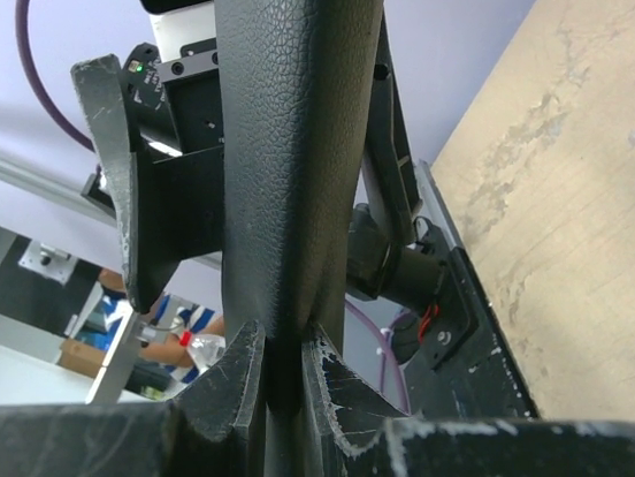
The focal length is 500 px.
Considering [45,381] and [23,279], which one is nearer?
[23,279]

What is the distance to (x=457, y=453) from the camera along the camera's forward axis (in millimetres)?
31

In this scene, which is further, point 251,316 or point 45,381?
point 45,381

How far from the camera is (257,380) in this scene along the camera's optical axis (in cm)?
9.4

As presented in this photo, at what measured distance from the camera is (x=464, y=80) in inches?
28.36

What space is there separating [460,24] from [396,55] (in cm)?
9.2

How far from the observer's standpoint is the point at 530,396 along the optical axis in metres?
0.374

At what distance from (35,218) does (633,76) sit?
1.089 meters

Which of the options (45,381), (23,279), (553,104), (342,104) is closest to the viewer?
(342,104)

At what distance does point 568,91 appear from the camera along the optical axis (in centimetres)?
49.3

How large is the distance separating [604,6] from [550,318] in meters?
0.318

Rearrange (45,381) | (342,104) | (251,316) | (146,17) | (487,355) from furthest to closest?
(45,381)
(146,17)
(487,355)
(251,316)
(342,104)

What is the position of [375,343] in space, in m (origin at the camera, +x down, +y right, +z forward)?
(0.138, 0.075, 0.655)

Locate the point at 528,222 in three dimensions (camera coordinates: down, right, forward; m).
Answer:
(-0.014, 0.194, 0.468)

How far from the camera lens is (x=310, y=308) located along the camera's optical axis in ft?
0.420

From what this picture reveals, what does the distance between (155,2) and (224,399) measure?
213 millimetres

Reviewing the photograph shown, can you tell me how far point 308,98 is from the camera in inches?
4.12

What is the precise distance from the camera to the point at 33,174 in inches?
32.25

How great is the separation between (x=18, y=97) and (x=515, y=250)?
75.3cm

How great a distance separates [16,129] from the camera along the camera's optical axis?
0.792m

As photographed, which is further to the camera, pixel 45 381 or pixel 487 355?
pixel 45 381

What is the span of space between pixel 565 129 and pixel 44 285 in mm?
1197

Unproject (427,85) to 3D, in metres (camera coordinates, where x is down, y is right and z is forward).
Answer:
(-0.218, 0.157, 0.727)
